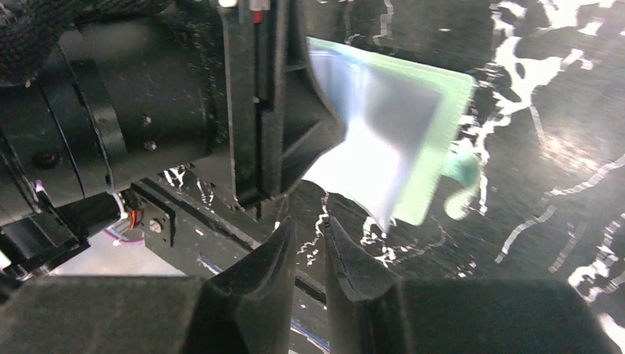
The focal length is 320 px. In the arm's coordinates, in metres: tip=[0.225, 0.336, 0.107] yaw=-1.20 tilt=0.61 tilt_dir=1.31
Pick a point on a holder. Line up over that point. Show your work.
Holder: at (435, 148)
Spot straight below the gripper: (372, 151)
Error right in the picture: about 0.039 m
Error up in the picture: about 0.011 m
Picture right, in the arm's axes = (cos(yaw), sin(yaw)) = (cos(-1.20), sin(-1.20)) = (0.362, -0.932)
Picture up, in the arm's axes = (-sin(yaw), cos(yaw)) = (0.932, 0.362)
Move = error right * picture right + error up * picture up = 0.039 * (0.362, -0.932) + 0.011 * (0.932, 0.362) = (0.024, -0.032) m
Target = tip + move = (0.225, 0.336) + (0.024, -0.032) = (0.249, 0.304) m
Length of the move = sqrt(0.024^2 + (-0.032)^2) = 0.040 m
Already lined up (within 0.02 m)? 0.040 >= 0.02, so no
